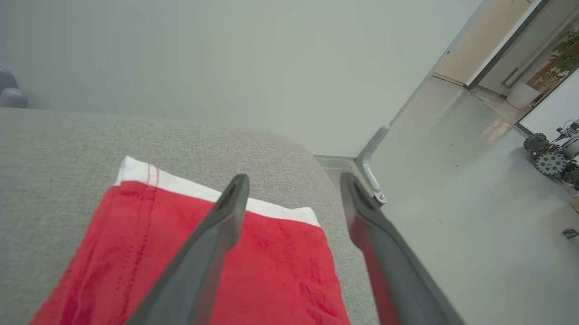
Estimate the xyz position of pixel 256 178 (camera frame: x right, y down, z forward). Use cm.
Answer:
(-3.6, 1.8, 24.8)

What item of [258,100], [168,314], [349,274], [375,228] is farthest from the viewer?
[258,100]

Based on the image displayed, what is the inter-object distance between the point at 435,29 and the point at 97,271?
2.546ft

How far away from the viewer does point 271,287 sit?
0.142 meters

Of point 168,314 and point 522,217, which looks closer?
point 168,314

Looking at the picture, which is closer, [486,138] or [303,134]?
[303,134]

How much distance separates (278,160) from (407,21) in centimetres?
51.8

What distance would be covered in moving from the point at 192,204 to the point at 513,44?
14.426ft

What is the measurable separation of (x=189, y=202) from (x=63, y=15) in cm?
48.1

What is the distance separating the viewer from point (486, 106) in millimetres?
3041

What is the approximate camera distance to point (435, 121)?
6.583 feet

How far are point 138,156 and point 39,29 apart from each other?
0.406m

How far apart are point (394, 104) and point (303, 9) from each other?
44.3 cm

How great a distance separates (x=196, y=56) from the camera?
475 mm

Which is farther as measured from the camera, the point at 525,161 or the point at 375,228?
the point at 525,161

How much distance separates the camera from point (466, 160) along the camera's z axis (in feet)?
5.542

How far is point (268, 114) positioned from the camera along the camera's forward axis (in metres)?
0.639

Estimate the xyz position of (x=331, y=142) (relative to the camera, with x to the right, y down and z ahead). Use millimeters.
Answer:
(147, -70, 805)

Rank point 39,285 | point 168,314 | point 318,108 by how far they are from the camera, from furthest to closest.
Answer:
point 318,108, point 39,285, point 168,314

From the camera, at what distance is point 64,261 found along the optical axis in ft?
0.422

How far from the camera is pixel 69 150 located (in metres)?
0.183

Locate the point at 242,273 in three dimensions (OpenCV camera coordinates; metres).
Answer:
(-0.028, 0.066, 0.137)

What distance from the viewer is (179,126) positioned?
0.264 m
